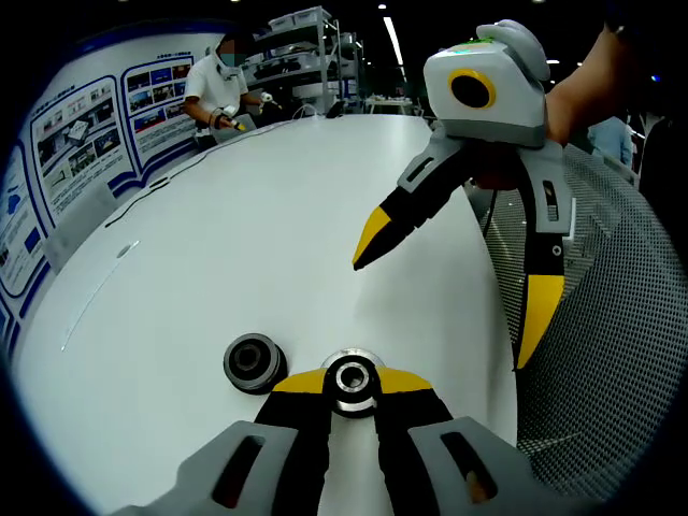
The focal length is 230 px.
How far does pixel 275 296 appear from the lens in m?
0.195

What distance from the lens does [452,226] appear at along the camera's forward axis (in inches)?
10.16

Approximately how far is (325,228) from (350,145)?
16.26 inches

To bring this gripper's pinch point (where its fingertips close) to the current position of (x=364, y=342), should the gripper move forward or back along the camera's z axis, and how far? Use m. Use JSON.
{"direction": "forward", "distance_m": 0.043}

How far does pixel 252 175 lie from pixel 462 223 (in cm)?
43.6

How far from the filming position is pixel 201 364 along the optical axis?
0.471 ft

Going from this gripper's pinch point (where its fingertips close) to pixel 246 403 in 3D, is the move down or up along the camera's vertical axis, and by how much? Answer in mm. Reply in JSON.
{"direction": "down", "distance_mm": 38}

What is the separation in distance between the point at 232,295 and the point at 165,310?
0.091 meters

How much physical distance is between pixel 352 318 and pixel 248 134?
4.321ft

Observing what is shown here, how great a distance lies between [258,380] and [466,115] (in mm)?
205

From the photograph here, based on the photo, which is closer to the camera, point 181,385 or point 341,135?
point 181,385

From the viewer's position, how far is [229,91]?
1.045 m

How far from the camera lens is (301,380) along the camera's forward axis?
0.089 meters

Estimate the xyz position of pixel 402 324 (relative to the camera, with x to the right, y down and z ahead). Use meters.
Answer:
(0.041, 0.046, 0.167)

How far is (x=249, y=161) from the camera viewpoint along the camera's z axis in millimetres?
557

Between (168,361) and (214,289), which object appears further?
(214,289)

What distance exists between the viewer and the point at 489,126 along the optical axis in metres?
0.097

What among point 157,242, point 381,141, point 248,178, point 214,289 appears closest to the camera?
point 214,289

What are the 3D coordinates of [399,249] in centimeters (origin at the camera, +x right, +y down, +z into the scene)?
(5.2, -1.4, 23.1)

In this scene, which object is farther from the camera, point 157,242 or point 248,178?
point 248,178

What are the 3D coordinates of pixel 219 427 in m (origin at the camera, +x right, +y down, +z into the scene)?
(-0.089, 0.113, 0.108)

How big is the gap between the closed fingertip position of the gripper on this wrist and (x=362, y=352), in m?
0.021

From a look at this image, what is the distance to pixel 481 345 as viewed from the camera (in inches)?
5.69

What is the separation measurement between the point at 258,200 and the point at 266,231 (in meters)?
0.106

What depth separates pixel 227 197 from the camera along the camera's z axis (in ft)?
1.241

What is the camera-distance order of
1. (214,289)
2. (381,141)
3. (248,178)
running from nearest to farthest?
(214,289)
(248,178)
(381,141)

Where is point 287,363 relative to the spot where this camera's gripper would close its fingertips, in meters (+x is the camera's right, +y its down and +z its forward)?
(-0.047, 0.013, 0.032)
